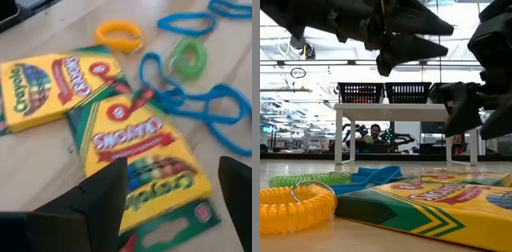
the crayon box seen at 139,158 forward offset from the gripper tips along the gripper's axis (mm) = 40
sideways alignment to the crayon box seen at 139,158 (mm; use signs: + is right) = -18
